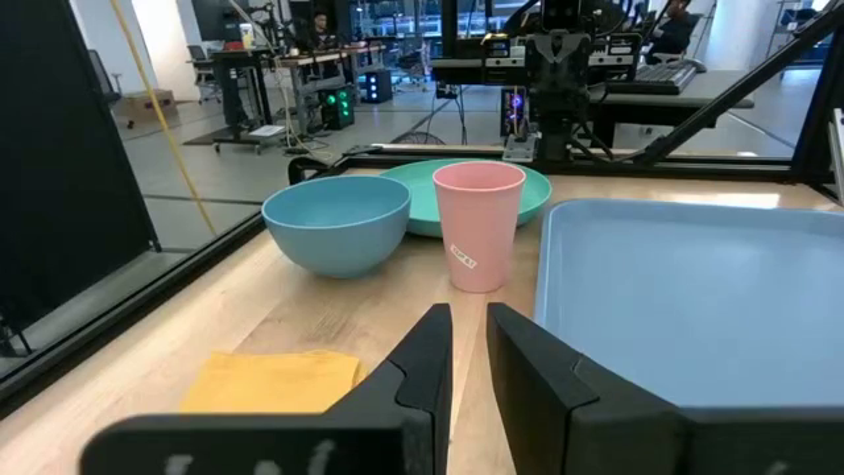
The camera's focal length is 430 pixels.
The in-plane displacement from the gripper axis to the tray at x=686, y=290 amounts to 24 centimeters right and 13 centimeters down.
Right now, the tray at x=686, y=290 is 38 centimeters from the gripper tips.
